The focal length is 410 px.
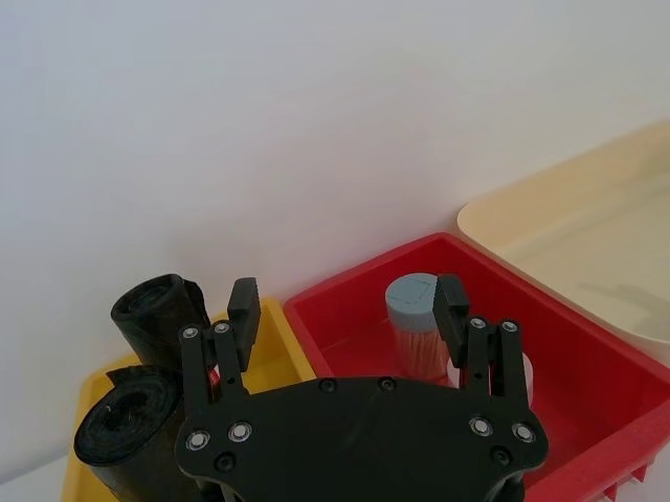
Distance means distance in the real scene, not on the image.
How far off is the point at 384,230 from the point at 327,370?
6.63 inches

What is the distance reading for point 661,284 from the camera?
16.04 inches

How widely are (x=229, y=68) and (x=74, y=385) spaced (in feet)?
0.979

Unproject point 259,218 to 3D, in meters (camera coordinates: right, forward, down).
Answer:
(-0.064, 0.353, -0.030)

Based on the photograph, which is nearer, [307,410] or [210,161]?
[307,410]

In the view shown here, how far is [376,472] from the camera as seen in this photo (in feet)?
0.314

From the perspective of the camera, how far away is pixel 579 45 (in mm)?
415

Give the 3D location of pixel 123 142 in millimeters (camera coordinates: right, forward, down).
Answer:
(-149, 288, -77)

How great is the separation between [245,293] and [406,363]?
22.8 cm

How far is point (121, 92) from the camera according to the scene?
277mm

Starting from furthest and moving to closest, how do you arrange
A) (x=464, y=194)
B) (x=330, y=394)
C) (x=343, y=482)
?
(x=464, y=194) → (x=330, y=394) → (x=343, y=482)

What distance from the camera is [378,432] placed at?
10.4cm

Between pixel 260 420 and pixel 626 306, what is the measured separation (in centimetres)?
41.4

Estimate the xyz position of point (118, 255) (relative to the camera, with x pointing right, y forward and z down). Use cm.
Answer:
(-16.6, 31.7, 0.2)

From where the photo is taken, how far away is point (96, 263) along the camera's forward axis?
1.027ft

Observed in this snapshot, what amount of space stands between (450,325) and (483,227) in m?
0.326

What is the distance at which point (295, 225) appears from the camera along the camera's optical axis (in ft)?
1.219

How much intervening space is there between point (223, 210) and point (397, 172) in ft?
0.555

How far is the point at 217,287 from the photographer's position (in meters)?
0.360

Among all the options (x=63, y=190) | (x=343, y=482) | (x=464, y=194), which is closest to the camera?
(x=343, y=482)

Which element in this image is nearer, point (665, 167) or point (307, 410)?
point (307, 410)

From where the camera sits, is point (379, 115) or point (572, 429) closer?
point (572, 429)

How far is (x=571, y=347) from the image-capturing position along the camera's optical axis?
298mm
